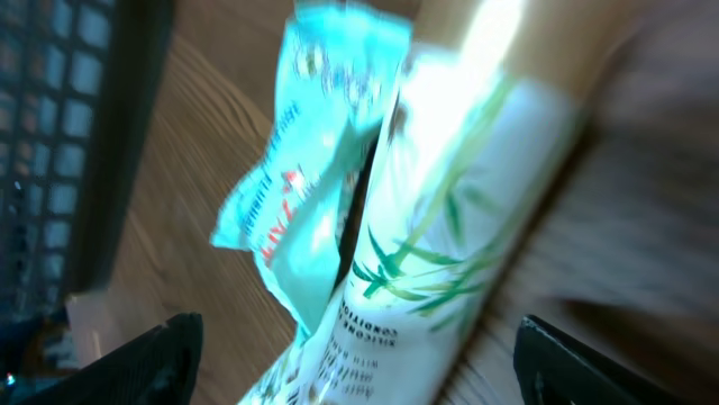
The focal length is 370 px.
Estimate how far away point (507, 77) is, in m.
0.08
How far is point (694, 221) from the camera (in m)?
0.09
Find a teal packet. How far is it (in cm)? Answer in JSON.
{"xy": [345, 43], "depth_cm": 13.1}
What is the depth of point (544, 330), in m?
0.08
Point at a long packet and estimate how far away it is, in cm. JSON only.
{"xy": [478, 136], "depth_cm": 8.4}
